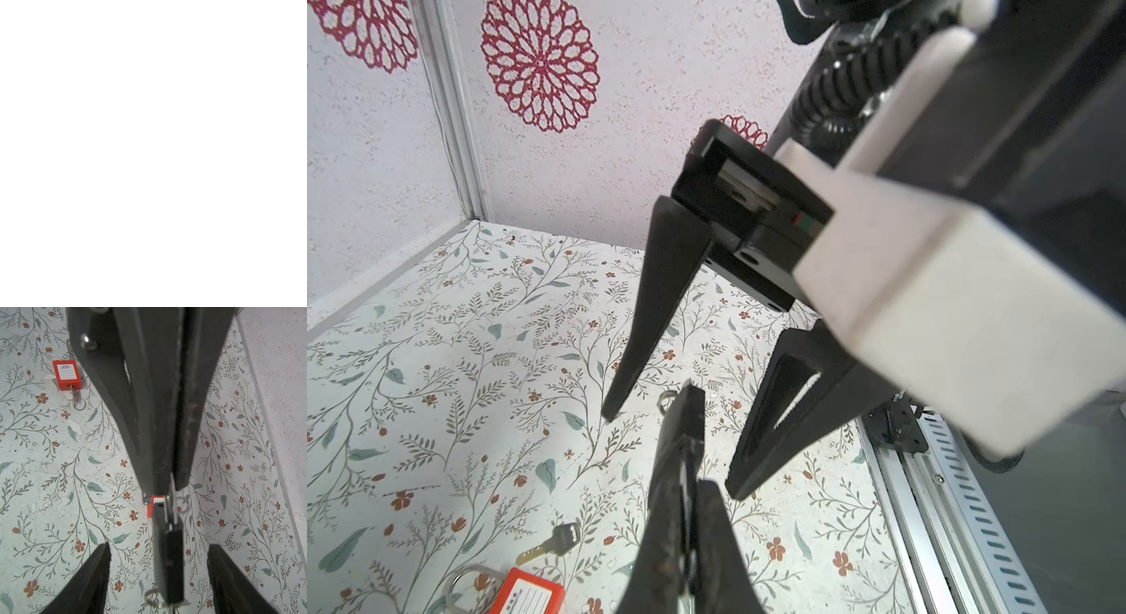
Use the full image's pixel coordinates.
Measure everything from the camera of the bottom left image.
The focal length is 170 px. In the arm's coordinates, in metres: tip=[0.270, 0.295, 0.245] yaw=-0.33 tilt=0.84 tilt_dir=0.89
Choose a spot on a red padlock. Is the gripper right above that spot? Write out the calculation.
Red padlock: pixel (67, 375)
Where the gripper would land: (157, 553)
Error right in the picture: about -0.098 m
Error up in the picture: about 0.245 m
Picture right, in the arm's axes = (cos(yaw), sin(yaw)) = (cos(-0.33), sin(-0.33)) = (0.946, -0.324)
Picture up, in the arm's axes = (-sin(yaw), cos(yaw)) = (0.324, 0.946)
Move = error right * picture right + error up * picture up = -0.098 * (0.946, -0.324) + 0.245 * (0.324, 0.946) = (-0.013, 0.264) m
Target = tip + move = (0.270, 0.295) + (-0.013, 0.264) = (0.257, 0.559) m
Distance to move = sqrt((-0.013)^2 + 0.264^2) = 0.264 m
Lined up (within 0.02 m)? 0.264 >= 0.02, so no
